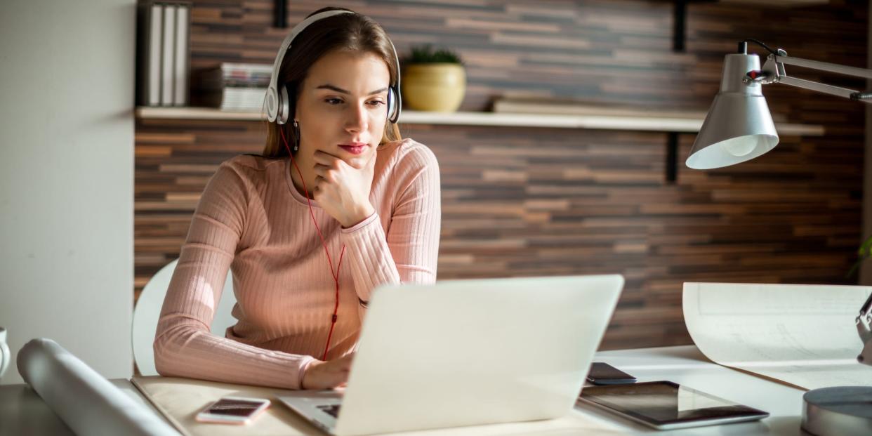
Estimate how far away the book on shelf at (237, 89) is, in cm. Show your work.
Edge pixels: (192, 85), (266, 88)
True span parallel to the image plane ~ 19.9 cm
Span in pixels = sqrt((266 - 192)**2 + (88 - 85)**2) = 74 px
Focal length ~ 870 px
Depth = focal length * true span / span in pixels = 870 * 19.9 / 74 = 234.0 cm
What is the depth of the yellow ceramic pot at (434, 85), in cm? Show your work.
Edge pixels: (402, 88), (466, 88)
True span parallel to the image plane ~ 18.7 cm
Span in pixels = 466 - 402 = 64 px
Depth = focal length * true span / span in pixels = 870 * 18.7 / 64 = 254.2 cm
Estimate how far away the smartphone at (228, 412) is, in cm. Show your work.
Edge pixels: (195, 419), (270, 402)
True span parallel to the image plane ~ 8.8 cm
Span in pixels = sqrt((270 - 195)**2 + (419 - 402)**2) = 77 px
Depth = focal length * true span / span in pixels = 870 * 8.8 / 77 = 99.4 cm
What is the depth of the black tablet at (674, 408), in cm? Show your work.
Edge pixels: (580, 393), (769, 414)
True span parallel to the image plane ~ 23.3 cm
Span in pixels = sqrt((769 - 580)**2 + (414 - 393)**2) = 190 px
Depth = focal length * true span / span in pixels = 870 * 23.3 / 190 = 106.7 cm
